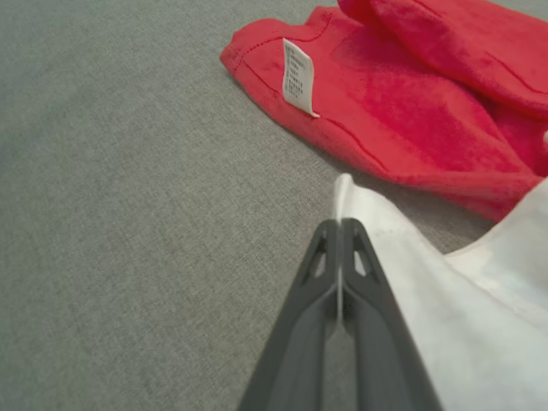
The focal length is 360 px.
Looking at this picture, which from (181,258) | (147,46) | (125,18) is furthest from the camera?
(125,18)

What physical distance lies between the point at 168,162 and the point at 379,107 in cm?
10.9

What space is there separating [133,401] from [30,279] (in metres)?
0.077

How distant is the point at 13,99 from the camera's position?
239mm

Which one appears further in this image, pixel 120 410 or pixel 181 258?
pixel 181 258

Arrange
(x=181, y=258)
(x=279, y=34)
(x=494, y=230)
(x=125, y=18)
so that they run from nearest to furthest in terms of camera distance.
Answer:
1. (x=494, y=230)
2. (x=181, y=258)
3. (x=279, y=34)
4. (x=125, y=18)

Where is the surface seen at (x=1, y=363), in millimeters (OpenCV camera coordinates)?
(-107, 63, 156)

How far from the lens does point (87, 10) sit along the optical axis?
0.914 feet

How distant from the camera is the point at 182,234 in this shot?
0.535ft

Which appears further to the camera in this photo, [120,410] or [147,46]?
[147,46]

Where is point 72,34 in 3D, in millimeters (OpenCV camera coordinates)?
(-136, -117, 264)

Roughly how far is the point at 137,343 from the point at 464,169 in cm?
14.6

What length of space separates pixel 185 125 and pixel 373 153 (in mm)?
102

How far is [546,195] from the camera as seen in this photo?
88 mm

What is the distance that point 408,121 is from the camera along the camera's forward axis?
16.4 centimetres

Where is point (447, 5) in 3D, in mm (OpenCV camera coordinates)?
(81, -95, 159)

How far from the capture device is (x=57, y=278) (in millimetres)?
168

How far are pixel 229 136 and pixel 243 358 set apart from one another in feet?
0.348

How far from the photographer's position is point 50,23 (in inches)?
10.94

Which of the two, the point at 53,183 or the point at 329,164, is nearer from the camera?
the point at 329,164

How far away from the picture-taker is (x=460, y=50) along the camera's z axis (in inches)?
5.99

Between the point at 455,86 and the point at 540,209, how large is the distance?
0.091 m

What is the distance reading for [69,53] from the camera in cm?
25.2
